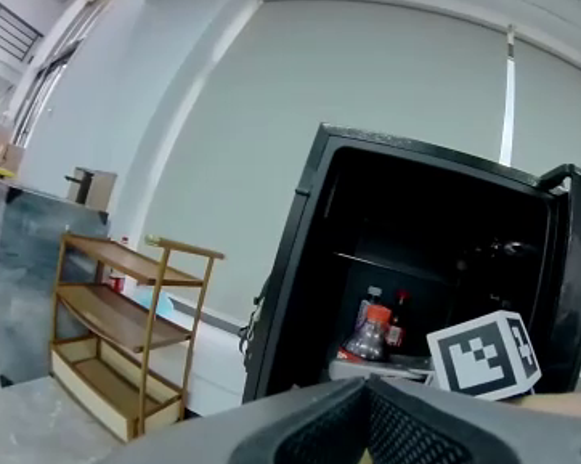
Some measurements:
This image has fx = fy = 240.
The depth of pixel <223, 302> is 1.160 m.
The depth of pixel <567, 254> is 0.162 m.
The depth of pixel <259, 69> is 1.389 m.
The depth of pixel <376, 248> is 0.578 m.
